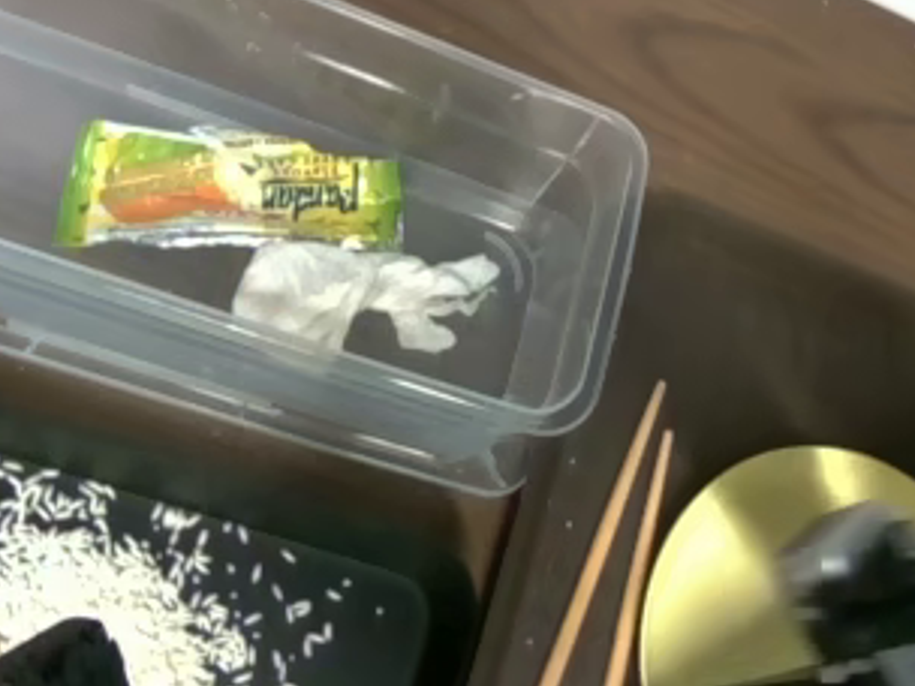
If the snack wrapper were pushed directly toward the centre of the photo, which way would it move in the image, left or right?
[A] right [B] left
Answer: A
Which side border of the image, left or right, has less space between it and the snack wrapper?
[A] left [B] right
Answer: A
